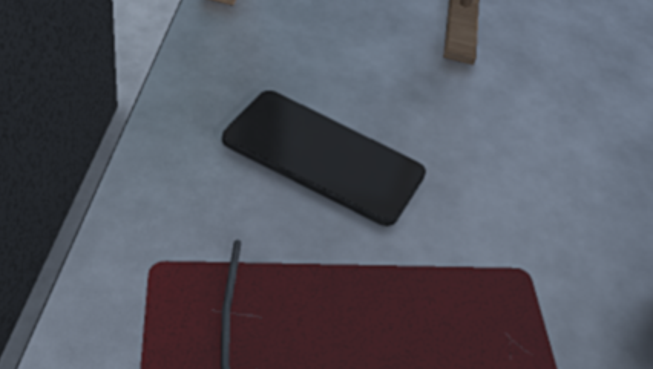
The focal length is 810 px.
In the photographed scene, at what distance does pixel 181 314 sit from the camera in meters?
0.530

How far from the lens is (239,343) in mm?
522

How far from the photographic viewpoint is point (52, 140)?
1300mm

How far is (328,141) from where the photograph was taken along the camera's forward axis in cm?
64.2

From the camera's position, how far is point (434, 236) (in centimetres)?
60.4

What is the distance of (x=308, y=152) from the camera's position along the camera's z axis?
0.631 meters

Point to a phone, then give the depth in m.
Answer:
(325, 156), 0.630 m

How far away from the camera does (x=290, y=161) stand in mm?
621

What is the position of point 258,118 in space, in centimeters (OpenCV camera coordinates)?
(-5.2, -5.2, 64.6)

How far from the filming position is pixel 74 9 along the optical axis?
127.1 centimetres
